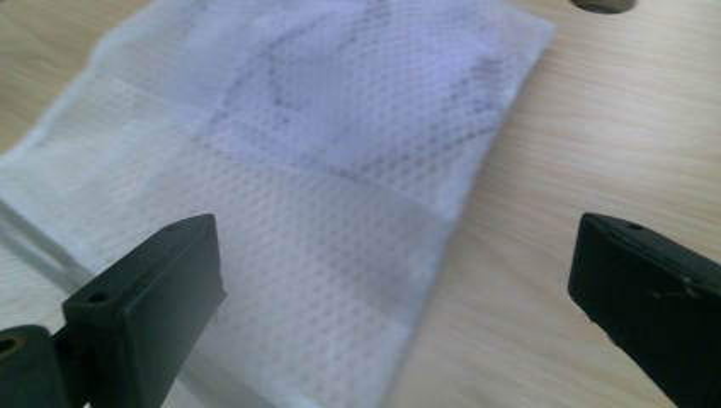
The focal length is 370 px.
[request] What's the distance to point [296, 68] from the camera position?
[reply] Approximately 21.3 cm.
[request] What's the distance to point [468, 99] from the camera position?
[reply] Approximately 20.1 cm.
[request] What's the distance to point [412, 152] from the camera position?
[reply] Approximately 18.8 cm.
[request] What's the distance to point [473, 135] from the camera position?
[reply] Approximately 19.5 cm.
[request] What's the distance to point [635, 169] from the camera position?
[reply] Approximately 18.9 cm.
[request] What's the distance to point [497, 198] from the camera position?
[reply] Approximately 19.1 cm.
